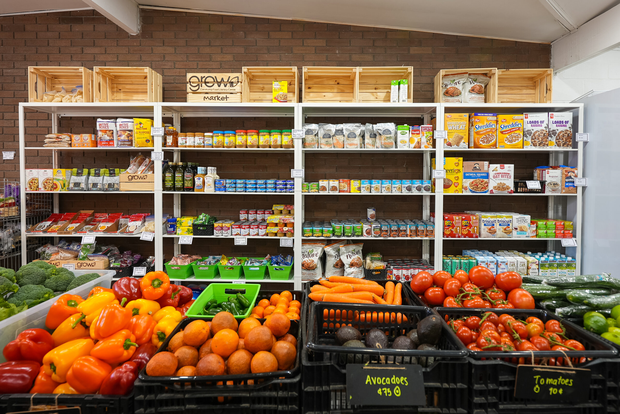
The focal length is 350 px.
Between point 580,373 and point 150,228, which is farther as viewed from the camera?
point 150,228

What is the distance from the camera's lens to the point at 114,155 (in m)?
4.25

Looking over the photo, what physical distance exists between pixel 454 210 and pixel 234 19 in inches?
138

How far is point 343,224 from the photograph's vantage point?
3752 millimetres

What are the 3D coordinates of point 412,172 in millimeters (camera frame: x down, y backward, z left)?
(-417, -4211, -1223)

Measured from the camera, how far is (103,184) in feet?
12.6

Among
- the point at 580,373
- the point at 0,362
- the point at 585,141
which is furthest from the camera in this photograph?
the point at 585,141

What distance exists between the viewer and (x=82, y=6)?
13.8 feet

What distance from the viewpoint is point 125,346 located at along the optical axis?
1.38m

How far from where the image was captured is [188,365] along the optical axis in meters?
1.26

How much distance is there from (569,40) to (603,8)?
1.75ft

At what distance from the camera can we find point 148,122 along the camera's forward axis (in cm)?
370

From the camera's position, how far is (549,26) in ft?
12.4

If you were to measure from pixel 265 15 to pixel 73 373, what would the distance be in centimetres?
411

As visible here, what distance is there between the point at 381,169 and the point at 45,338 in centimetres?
352

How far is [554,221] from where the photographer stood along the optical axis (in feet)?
12.2

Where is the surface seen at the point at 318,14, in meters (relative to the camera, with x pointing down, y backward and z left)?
(-2.20, -4.00, -0.10)

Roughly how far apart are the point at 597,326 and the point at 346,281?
1.16 meters

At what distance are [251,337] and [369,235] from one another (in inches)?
100

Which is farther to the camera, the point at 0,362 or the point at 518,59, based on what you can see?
the point at 518,59

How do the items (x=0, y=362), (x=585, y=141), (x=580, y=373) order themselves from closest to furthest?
1. (x=580, y=373)
2. (x=0, y=362)
3. (x=585, y=141)

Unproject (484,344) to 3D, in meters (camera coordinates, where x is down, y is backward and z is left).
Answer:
(0.51, -1.30, -0.65)
